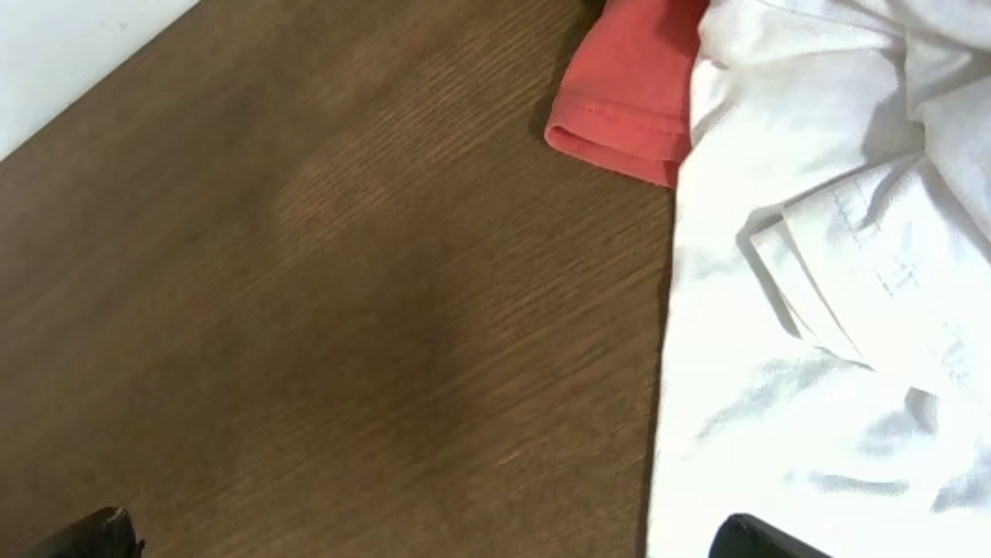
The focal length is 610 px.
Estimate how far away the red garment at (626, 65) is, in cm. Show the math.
Real size ≈ 3.8 cm
Edges: (578, 51), (688, 84)
Size in the image = √((688 − 578)² + (84 − 51)²) = 115 px
Distance = focal length × real size / size in the image = 610 × 3.8 / 115 = 20.2 cm
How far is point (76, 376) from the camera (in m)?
0.274
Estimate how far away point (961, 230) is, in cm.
15.2
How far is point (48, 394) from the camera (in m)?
0.278
